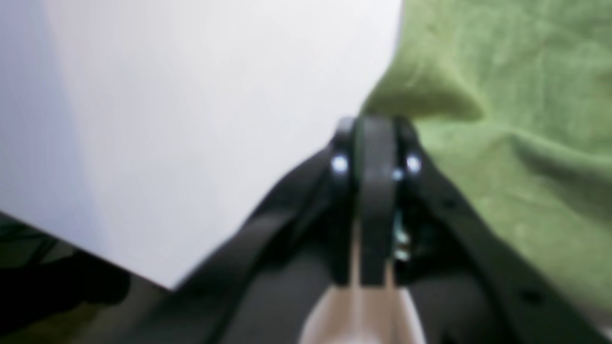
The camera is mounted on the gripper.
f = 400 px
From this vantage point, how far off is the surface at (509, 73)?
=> Roughly 13 centimetres.
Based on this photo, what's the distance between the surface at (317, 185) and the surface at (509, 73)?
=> Roughly 9 centimetres.
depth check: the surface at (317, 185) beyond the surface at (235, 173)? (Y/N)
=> N.
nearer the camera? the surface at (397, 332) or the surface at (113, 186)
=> The surface at (397, 332).
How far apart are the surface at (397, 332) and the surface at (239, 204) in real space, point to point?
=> Roughly 8 centimetres.
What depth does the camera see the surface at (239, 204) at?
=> Roughly 16 centimetres.
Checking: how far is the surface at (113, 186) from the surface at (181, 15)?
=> Roughly 8 centimetres.
